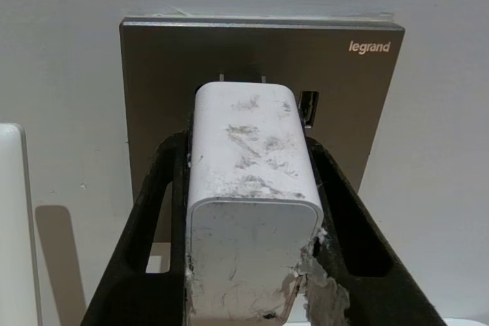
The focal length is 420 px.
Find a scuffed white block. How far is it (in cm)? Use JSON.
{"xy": [254, 206], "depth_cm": 9.7}
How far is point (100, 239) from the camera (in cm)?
17.3
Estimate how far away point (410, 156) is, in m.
0.160
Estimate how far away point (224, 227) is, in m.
0.101
